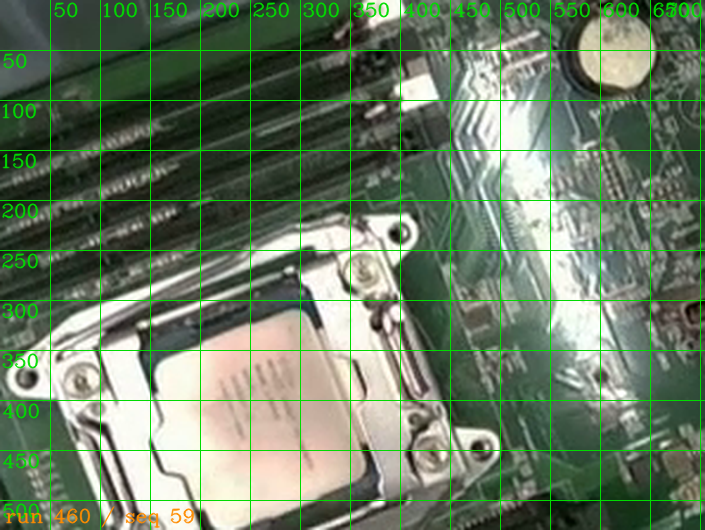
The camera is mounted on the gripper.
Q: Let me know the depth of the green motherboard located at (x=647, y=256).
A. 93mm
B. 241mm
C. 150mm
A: B
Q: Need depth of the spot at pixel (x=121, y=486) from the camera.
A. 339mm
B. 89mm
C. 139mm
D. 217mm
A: D
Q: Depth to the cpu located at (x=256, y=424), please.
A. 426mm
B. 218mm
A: B
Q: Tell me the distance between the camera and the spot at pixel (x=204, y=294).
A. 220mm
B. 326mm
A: A
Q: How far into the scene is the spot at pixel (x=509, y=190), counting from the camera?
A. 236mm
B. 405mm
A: A
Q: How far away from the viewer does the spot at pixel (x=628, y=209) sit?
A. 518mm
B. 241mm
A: B
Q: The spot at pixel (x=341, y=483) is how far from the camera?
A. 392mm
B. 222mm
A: B
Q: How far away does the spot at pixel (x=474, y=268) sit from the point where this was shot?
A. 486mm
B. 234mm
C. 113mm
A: B
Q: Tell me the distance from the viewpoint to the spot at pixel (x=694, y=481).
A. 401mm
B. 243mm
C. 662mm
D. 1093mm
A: B
